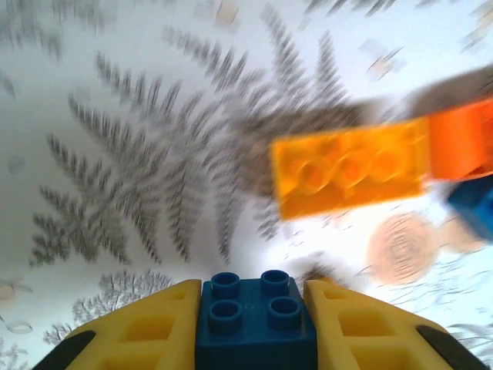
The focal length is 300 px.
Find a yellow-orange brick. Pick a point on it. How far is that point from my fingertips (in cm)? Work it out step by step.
Where the fingertips would meet: at (254, 295), depth ≈ 9.4 cm
Yellow-orange brick: at (347, 173), depth ≈ 12.2 cm
Ahead = object depth − fingertip depth = 12.2 − 9.4 = 2.8 cm
Right of the fingertips ≈ 3.8 cm
Down from the fingertips ≈ -3.9 cm
Straight-line distance = √(ahead² + right² + down²) = √(2.8² + 3.8² + (-3.9)²) = 6.1 cm
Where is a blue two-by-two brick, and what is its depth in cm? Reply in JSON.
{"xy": [254, 339], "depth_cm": 7.1}
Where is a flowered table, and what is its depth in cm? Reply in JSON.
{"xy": [116, 153], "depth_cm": 12.5}
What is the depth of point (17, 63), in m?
0.115
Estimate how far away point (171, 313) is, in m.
0.071
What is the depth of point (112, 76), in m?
0.121
